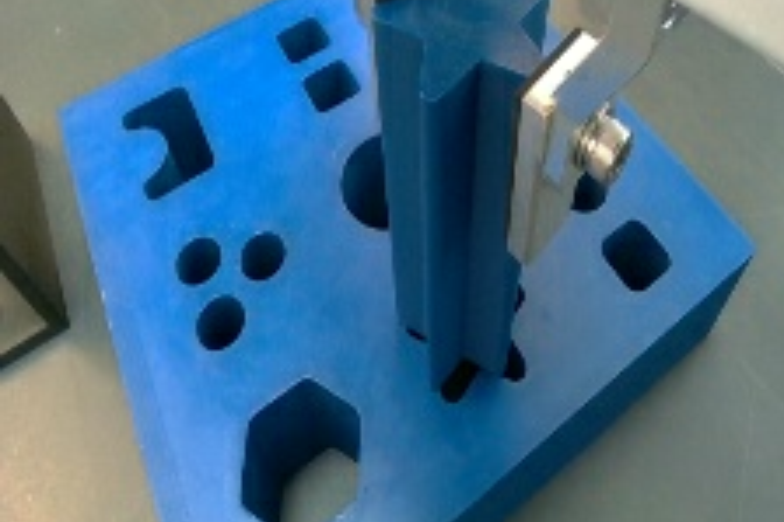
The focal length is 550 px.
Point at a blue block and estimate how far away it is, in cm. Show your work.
Location: (218, 180)
Endpoints: (121, 77), (509, 510)
Apparent size = sqrt((509 - 121)^2 + (510 - 77)^2) = 581 px
True size ≈ 23.8 cm
Depth = focal length * true size / apparent size = 550 * 23.8 / 581 = 22.5 cm
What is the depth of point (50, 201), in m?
0.30
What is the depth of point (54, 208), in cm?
30.1
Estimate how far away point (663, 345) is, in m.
0.21
